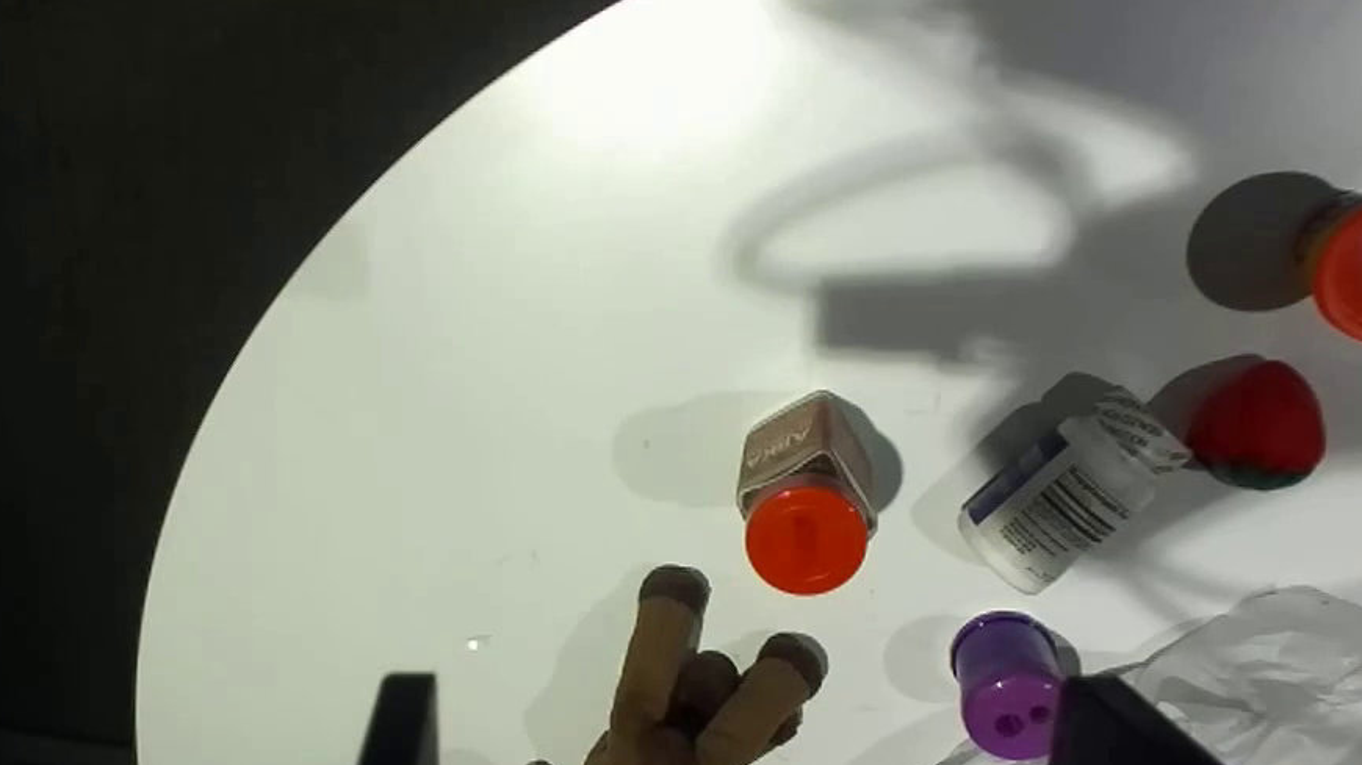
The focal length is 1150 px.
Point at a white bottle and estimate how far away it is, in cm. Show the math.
Location: (1060, 499)
Opposite edges: (1037, 444), (1108, 535)
Span in pixels = sqrt((1108 - 1037)^2 + (535 - 444)^2) = 115 px
True span: about 4.5 cm
Distance from the camera = focal length * true span / span in pixels = 1150 * 4.5 / 115 = 45.0 cm
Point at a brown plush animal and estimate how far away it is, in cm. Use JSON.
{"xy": [697, 718], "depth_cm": 54.5}
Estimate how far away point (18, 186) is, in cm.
134.4
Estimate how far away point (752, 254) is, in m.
0.487
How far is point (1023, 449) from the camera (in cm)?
49.6
